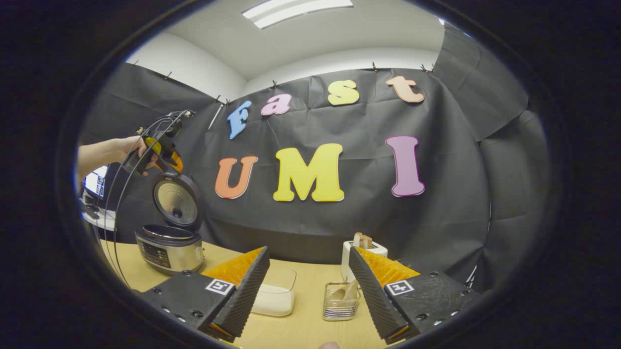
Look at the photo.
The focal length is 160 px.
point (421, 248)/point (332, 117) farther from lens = Point (332, 117)
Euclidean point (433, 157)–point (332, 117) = 57.7 cm
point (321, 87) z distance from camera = 100.4 cm
